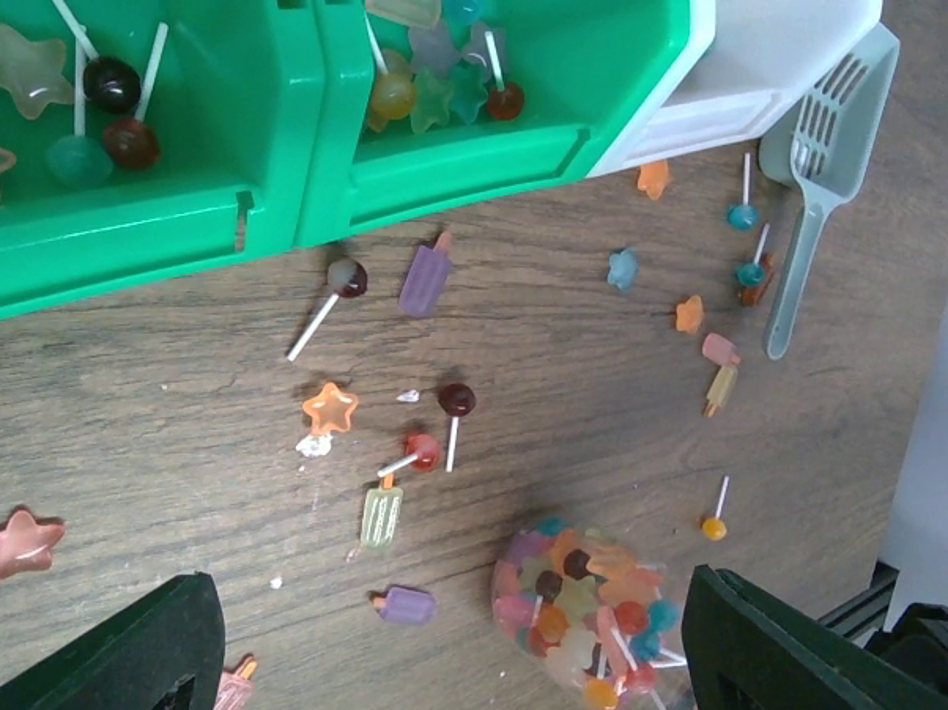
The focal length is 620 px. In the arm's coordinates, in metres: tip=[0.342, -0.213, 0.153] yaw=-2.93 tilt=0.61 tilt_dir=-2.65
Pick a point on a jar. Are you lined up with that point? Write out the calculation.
Jar: at (581, 605)
Where the gripper would land if lowered vertically: (216, 393)
Offset right in the picture ≈ 0.127 m
Offset up in the picture ≈ -0.106 m
Picture right, in the arm's axes = (cos(yaw), sin(yaw)) = (cos(-2.93), sin(-2.93)) = (-0.978, -0.210)
Picture up, in the arm's axes = (-sin(yaw), cos(yaw)) = (0.210, -0.978)
Move = offset right × picture right + offset up × picture up = 0.127 × (-0.978, -0.210) + (-0.106) × (0.210, -0.978) = (-0.146, 0.077) m
New position = tip + move = (0.342, -0.213) + (-0.146, 0.077) = (0.196, -0.136) m
Length of the move = √((-0.146)² + 0.077²) = 0.165 m
Lined up (within 0.02 m)? 0.165 ≥ 0.02, so no
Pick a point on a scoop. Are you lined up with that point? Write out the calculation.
Scoop: at (816, 150)
Where the gripper would land if lowered vertically: (216, 393)
Offset right in the picture ≈ 0.371 m
Offset up in the picture ≈ 0.092 m
Picture right, in the arm's axes = (cos(yaw), sin(yaw)) = (cos(-2.93), sin(-2.93)) = (-0.978, -0.210)
Picture up, in the arm's axes = (-sin(yaw), cos(yaw)) = (0.210, -0.978)
Move = offset right × picture right + offset up × picture up = 0.371 × (-0.978, -0.210) + 0.092 × (0.210, -0.978) = (-0.344, -0.168) m
New position = tip + move = (0.342, -0.213) + (-0.344, -0.168) = (-0.002, -0.381) m
Length of the move = √((-0.344)² + (-0.168)²) = 0.383 m
Lined up (within 0.02 m)? 0.383 ≥ 0.02, so no
